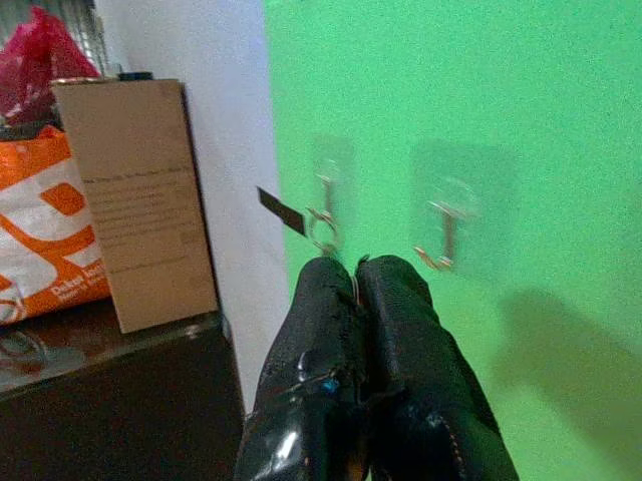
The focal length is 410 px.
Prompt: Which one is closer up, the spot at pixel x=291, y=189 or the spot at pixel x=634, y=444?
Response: the spot at pixel x=634, y=444

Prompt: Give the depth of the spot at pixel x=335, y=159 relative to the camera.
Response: 24.2 centimetres

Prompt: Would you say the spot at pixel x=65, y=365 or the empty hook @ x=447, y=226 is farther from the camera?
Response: the spot at pixel x=65, y=365

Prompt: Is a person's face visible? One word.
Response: No

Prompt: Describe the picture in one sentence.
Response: A black gripper points at a bright green wall with two clear-backed hooks, one holding a ring with a dark tag, while a cardboard box and an orange and white bag sit on a dark surface to the left.

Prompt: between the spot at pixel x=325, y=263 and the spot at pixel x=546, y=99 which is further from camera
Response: the spot at pixel x=546, y=99

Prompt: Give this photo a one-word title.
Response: Hooks

